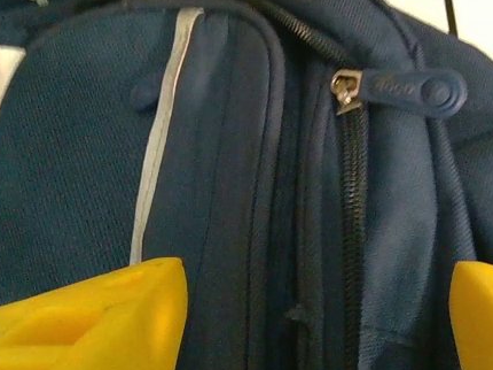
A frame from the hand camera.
<question>To center the gripper on the backpack @ 233,163, go left or right?</question>
<answer>Left.</answer>
<question>How far forward of the tool tip is the backpack @ 233,163, along the tool axis?</question>
<answer>About 5.5cm.</answer>
